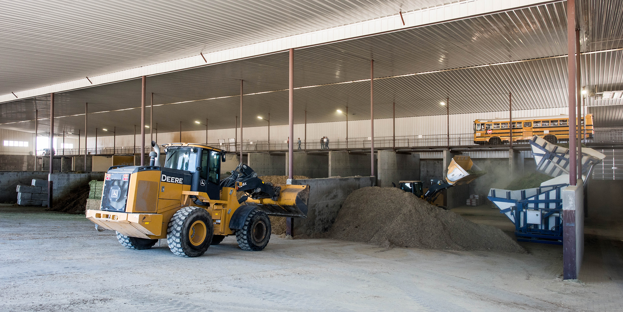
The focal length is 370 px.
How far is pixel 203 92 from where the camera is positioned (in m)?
25.0

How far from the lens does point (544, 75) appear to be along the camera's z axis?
20172 mm

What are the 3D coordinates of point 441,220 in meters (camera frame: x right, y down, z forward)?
(4.53, 2.23, 12.95)

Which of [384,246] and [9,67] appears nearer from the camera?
[384,246]

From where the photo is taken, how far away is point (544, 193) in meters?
12.8

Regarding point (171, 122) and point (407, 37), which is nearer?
point (407, 37)

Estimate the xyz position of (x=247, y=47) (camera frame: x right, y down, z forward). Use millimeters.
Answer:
(-2798, -4721, 16250)

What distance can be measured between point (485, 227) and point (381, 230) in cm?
362

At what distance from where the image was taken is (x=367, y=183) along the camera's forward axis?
1698cm

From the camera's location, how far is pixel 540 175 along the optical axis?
20.8 m

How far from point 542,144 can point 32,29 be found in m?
20.6

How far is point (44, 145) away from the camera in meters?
50.6

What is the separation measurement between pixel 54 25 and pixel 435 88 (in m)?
20.1

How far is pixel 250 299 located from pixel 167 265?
2674 mm

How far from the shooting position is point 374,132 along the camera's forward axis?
1414 inches

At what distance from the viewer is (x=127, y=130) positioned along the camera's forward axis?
45.7 metres

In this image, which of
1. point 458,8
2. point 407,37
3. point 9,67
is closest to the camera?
point 458,8

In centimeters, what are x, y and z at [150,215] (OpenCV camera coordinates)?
(-324, 119, 750)

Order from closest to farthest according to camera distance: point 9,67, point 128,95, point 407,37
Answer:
1. point 407,37
2. point 9,67
3. point 128,95

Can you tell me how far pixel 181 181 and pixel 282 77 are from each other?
46.3 ft

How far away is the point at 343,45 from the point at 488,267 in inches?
412

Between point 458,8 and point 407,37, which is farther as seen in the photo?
point 407,37

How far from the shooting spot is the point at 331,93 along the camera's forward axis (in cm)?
2580
